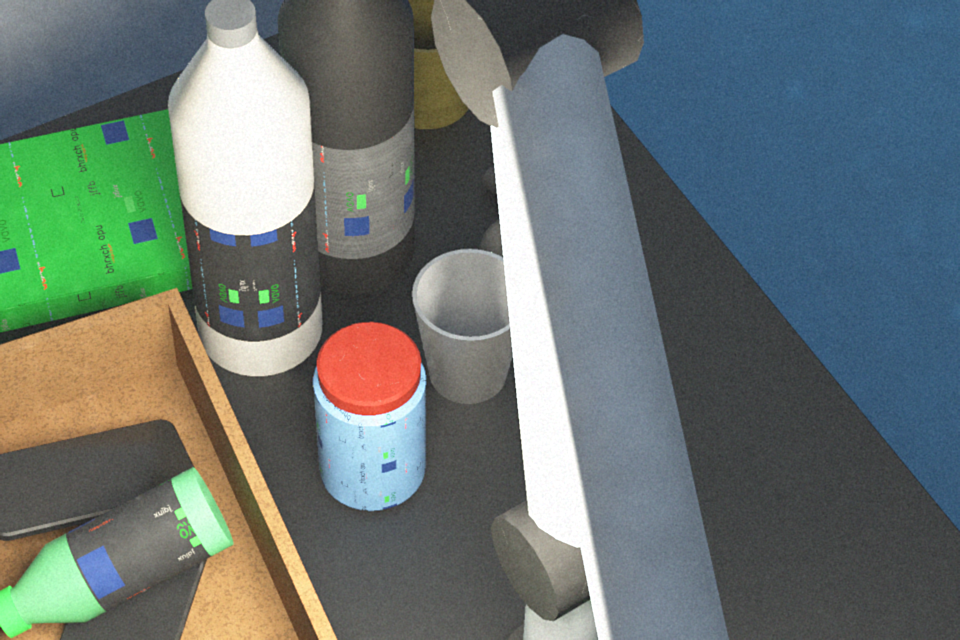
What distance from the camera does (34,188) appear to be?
161.1 cm

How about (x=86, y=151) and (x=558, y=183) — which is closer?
(x=558, y=183)

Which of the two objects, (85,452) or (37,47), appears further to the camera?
(37,47)

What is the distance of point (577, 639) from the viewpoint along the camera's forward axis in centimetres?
129.1

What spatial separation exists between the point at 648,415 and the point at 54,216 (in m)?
0.81

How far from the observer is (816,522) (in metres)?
1.48

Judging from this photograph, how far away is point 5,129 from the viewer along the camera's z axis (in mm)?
1986

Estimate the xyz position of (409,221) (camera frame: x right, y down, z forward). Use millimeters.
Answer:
(-50, -70, 1568)

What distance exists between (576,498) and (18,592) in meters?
0.60

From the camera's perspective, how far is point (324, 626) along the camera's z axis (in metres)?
1.34

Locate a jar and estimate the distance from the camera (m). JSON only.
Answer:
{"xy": [370, 415], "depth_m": 1.389}

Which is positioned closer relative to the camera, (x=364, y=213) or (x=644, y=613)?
(x=644, y=613)

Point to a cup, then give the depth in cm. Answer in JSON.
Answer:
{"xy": [467, 310], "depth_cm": 153.9}

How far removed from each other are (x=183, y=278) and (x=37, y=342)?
146 mm

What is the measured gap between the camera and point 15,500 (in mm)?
1434

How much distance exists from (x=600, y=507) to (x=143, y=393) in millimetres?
710

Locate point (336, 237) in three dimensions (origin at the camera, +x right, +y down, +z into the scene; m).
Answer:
(-0.100, -0.057, 1.541)

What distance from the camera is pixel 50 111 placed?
199.9cm

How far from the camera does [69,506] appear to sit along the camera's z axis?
4.719 feet
